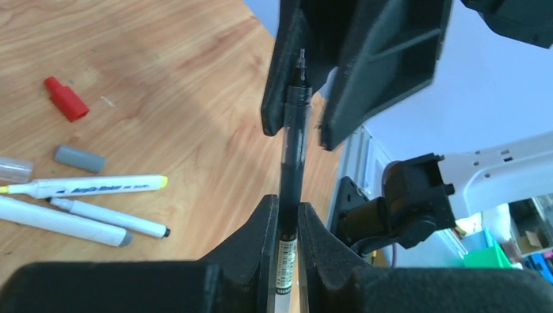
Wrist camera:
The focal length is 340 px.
**Tell which is farther away: the point at (524, 208) or the point at (117, 178).**
the point at (524, 208)

**Looking at this photo, is the point at (59, 68) or the point at (262, 181) farther from where the picture was taken?**
the point at (262, 181)

**Find out if the point at (339, 138) is farther than 9 centimeters from the camera**
yes

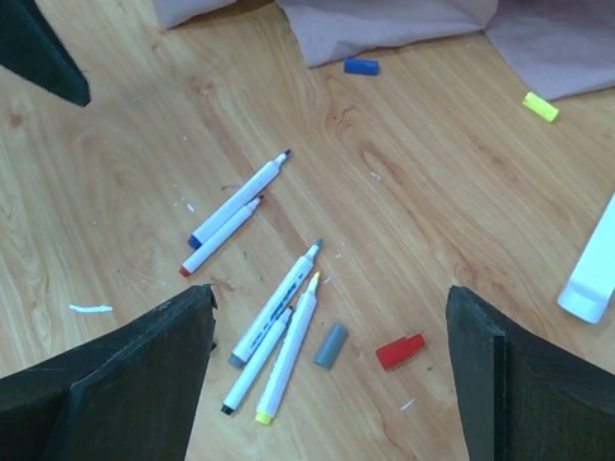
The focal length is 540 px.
**Tell which is farther away: the point at (461, 442) or the point at (510, 226).**
the point at (510, 226)

**Looking at this photo, is the point at (224, 433) or the point at (107, 107) farther from where the picture was taken?**
the point at (107, 107)

**Find out if the point at (341, 186) is farther than 93 centimeters from the camera**
no

